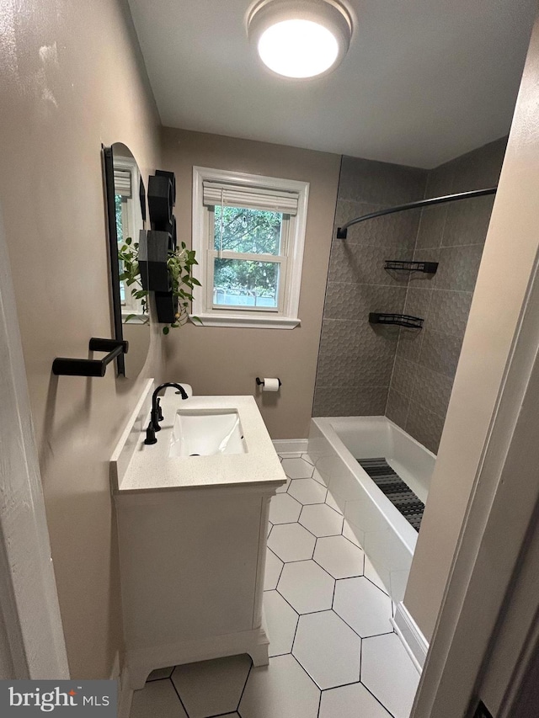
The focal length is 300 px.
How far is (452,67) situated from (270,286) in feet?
4.92

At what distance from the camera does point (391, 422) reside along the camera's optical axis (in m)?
2.63

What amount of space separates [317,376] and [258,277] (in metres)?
0.95

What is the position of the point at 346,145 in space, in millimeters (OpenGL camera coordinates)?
(510, 1416, -1983)

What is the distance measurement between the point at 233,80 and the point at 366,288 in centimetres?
156

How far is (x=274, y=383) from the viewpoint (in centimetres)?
239

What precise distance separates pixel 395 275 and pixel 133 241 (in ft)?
6.68

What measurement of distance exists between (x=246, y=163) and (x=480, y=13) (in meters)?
1.35

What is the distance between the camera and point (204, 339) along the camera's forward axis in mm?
2279

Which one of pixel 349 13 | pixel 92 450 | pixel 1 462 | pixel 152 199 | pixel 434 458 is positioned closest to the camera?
pixel 1 462

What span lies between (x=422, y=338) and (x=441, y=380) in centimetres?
36

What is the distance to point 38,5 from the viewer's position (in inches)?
19.0

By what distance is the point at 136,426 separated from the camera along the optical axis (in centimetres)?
123

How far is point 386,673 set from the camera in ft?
3.96

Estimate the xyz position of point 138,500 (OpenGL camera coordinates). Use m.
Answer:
(-0.43, -0.47, -0.99)

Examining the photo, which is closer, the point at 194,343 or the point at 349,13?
the point at 349,13

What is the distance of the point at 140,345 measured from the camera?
1.26 metres

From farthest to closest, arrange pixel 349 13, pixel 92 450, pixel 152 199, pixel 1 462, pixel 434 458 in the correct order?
pixel 434 458 → pixel 152 199 → pixel 349 13 → pixel 92 450 → pixel 1 462

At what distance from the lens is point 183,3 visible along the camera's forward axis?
1038 millimetres

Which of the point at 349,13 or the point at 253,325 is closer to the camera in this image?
the point at 349,13

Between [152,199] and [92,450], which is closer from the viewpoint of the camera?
[92,450]

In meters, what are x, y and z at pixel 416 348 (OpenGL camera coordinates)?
(1.16, 0.08, -2.37)

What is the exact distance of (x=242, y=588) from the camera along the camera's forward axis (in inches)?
45.3
